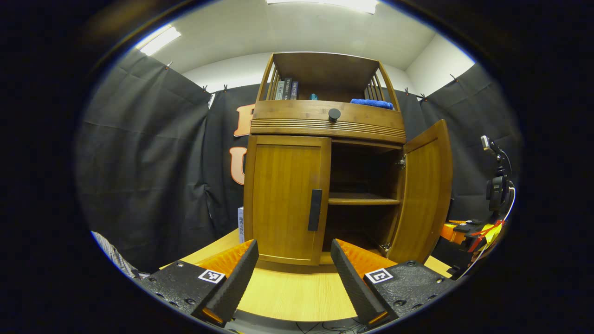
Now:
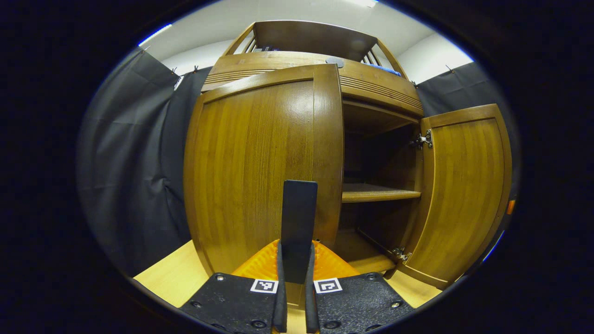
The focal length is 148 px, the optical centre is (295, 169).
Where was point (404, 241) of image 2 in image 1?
[389, 238]
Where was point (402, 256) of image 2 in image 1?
[387, 250]
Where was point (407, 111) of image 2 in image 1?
[390, 141]
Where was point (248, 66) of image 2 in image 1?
[279, 114]
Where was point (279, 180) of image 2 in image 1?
[299, 189]
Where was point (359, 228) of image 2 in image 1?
[363, 229]
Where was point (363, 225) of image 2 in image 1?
[366, 226]
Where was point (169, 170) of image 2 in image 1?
[210, 177]
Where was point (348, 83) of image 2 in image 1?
[344, 127]
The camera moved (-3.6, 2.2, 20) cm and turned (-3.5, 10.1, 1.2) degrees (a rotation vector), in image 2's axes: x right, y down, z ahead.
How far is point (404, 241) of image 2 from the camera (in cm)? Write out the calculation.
Match in image 1: (389, 238)
Lens distortion: too large to triangulate
Depth by eye ≈ 29.3 cm
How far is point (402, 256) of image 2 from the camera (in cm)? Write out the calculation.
Match in image 1: (387, 250)
Lens distortion: too large to triangulate
Depth by eye ≈ 27.5 cm
